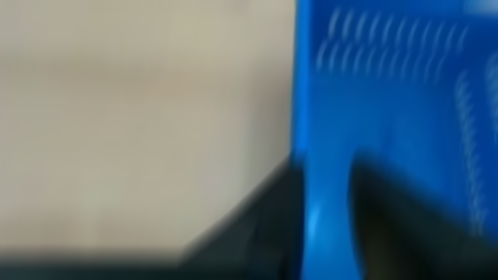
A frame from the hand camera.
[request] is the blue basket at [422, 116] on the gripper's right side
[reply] yes
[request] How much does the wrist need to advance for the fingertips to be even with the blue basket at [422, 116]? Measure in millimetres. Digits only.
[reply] 129
